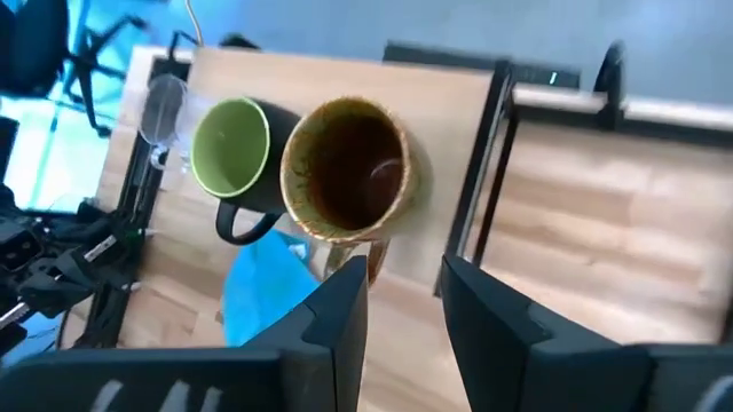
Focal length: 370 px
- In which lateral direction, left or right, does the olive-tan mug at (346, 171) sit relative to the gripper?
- left
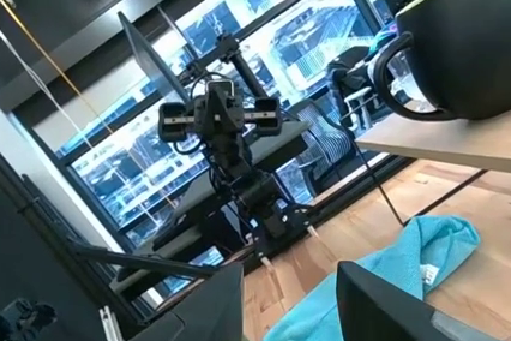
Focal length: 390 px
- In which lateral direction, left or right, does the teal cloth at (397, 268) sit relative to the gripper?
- right
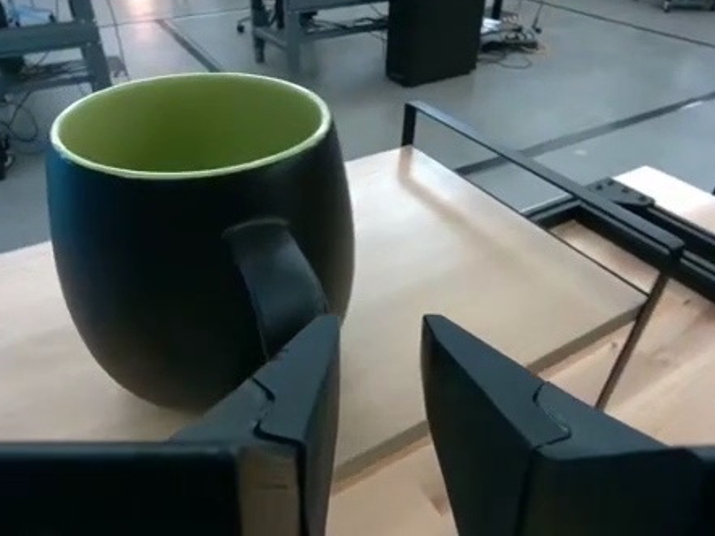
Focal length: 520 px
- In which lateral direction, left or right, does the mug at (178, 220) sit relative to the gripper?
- left
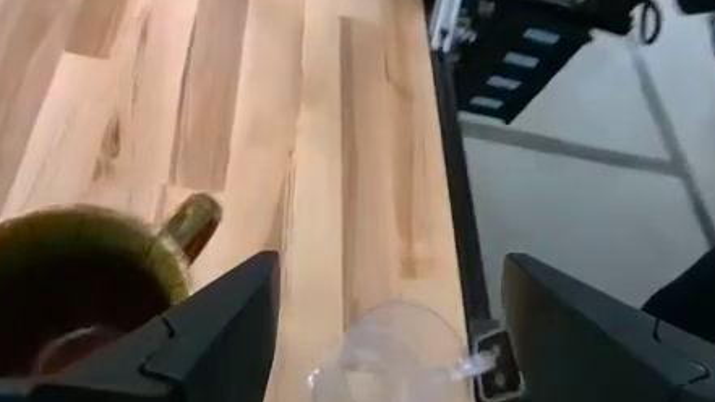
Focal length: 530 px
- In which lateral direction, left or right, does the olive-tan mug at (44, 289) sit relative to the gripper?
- left
